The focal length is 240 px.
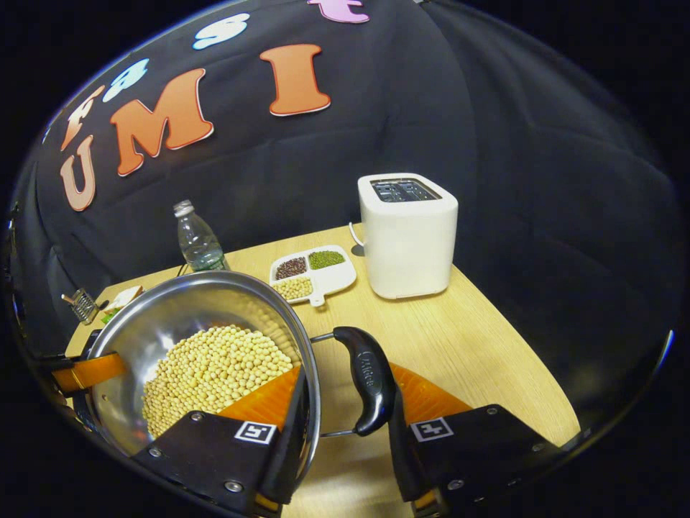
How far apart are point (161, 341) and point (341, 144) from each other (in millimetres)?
625

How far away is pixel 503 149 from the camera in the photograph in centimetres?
47.3

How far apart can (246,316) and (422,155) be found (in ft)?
2.19

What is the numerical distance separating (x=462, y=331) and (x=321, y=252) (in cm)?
31.0

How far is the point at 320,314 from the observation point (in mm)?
332

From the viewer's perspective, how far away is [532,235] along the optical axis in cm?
48.7

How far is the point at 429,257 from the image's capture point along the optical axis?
0.28 m

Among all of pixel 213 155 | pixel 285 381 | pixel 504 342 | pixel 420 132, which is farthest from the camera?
pixel 420 132

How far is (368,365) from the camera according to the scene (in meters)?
0.12

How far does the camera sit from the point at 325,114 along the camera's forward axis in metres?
0.50

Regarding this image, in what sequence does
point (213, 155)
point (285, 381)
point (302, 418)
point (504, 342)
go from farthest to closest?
point (213, 155) > point (504, 342) > point (285, 381) > point (302, 418)

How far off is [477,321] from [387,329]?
0.424 feet

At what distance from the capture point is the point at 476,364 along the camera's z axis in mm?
215

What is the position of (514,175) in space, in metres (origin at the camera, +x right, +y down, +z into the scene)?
(0.482, -0.273, 0.480)

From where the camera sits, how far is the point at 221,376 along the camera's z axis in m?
0.16

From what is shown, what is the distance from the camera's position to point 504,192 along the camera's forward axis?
53.2 centimetres

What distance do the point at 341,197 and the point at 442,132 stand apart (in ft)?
1.32

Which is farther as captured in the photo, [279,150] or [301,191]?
[301,191]

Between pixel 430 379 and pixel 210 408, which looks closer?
pixel 210 408

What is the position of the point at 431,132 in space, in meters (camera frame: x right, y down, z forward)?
(0.263, -0.433, 0.563)

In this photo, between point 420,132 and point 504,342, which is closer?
point 504,342

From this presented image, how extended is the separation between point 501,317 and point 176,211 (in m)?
0.49

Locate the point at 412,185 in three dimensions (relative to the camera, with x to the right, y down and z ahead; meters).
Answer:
(0.107, -0.132, 0.336)
